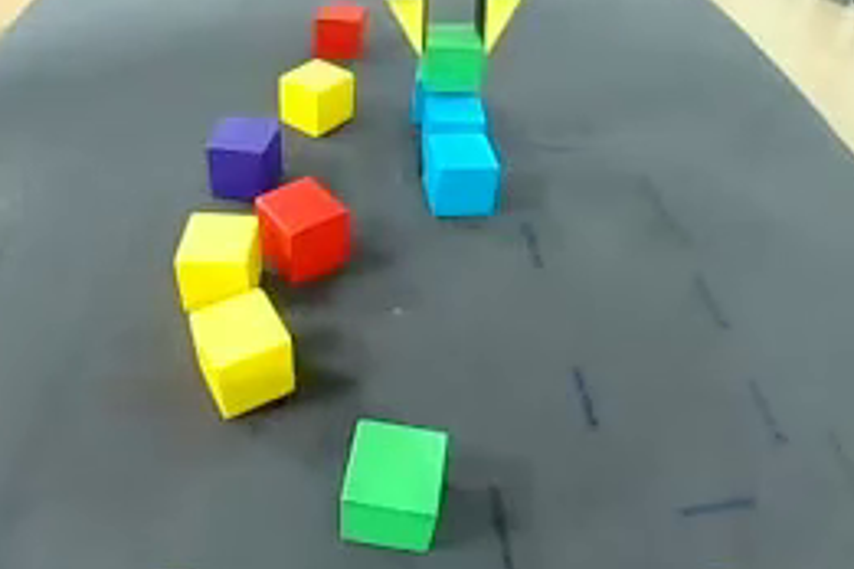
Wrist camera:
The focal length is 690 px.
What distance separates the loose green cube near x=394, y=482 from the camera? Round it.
8 in from the camera.
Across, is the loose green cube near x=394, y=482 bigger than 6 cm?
nope
